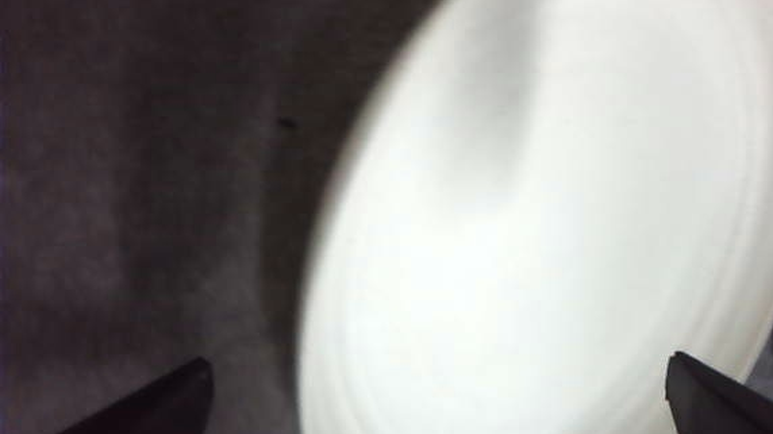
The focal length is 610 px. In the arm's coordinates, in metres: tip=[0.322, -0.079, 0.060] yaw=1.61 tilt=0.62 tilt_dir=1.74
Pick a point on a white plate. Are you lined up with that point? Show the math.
White plate: at (572, 196)
Going straight down, the gripper lands at: (363, 313)
Offset right in the image: about 0.076 m
Offset up in the image: about 0.018 m
Image right, in the arm's axes = (cos(yaw), sin(yaw)) = (cos(1.61), sin(1.61)) = (-0.039, 0.999)
Image up, in the arm's axes = (-sin(yaw), cos(yaw)) = (-0.999, -0.039)
Move = offset right * image right + offset up * image up = 0.076 * (-0.039, 0.999) + 0.018 * (-0.999, -0.039) = (-0.021, 0.075) m
New position = tip + move = (0.322, -0.079) + (-0.021, 0.075) = (0.301, -0.004) m
Length of the move = sqrt((-0.021)^2 + 0.075^2) = 0.078 m
Lined up (within 0.02 m)? 0.078 >= 0.02, so no
